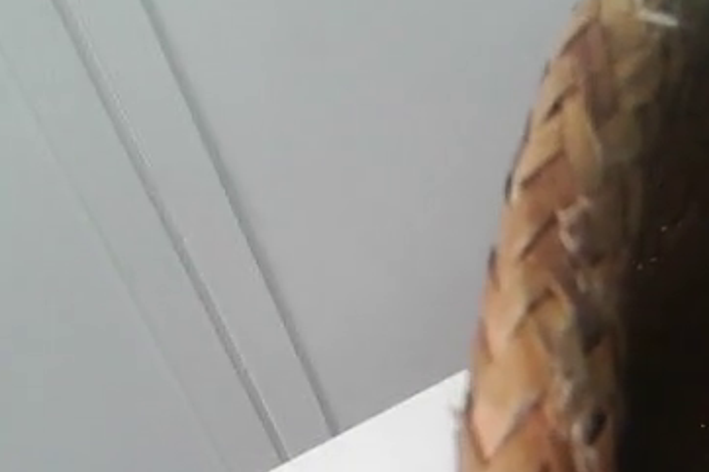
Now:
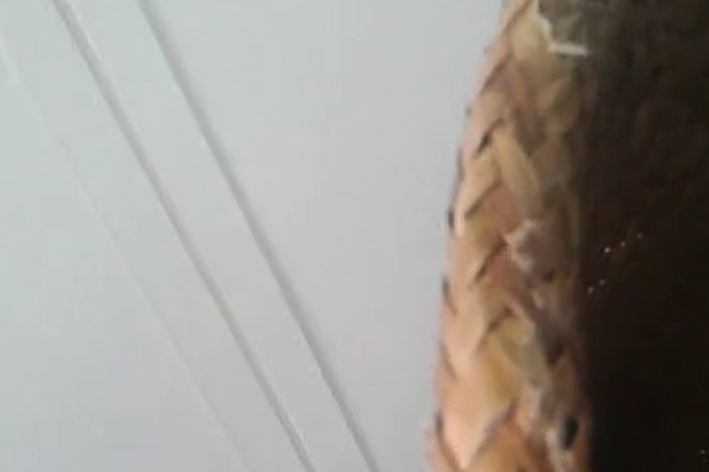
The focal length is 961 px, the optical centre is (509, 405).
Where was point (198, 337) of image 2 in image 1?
[133, 239]
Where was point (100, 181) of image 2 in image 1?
[21, 50]
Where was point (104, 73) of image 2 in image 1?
out of view
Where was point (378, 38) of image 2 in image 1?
out of view
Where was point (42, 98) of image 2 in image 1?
out of view
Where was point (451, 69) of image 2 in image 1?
out of view
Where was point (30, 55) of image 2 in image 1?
out of view
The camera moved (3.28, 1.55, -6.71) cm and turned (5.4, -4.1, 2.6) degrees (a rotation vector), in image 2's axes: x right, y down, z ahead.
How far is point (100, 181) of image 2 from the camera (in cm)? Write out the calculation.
In image 1: (21, 50)
Lens distortion: small
Without the rotation = (21, 50) rotated by (-5.4, 4.1, -2.6) degrees = (104, 179)
Parallax in x = 104 − 100 = 4 px, too small to triangulate
Estimated depth ≈ 80.7 cm
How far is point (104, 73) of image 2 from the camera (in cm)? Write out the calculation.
In image 1: out of view, so can't triangulate
Estimated depth ≈ 78.1 cm
